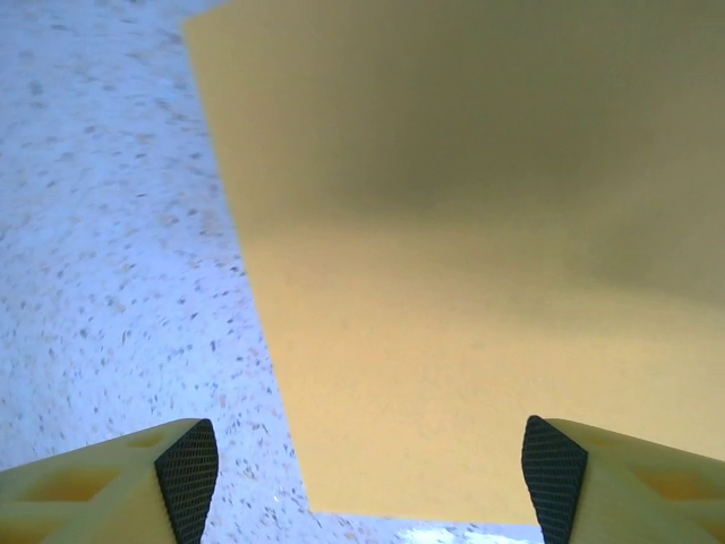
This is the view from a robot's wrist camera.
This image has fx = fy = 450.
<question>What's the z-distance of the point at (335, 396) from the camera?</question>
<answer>6 inches</answer>
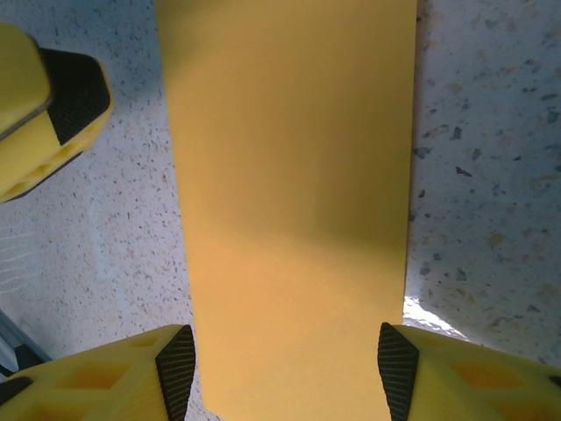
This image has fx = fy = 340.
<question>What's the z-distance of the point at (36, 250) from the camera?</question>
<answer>13 inches</answer>
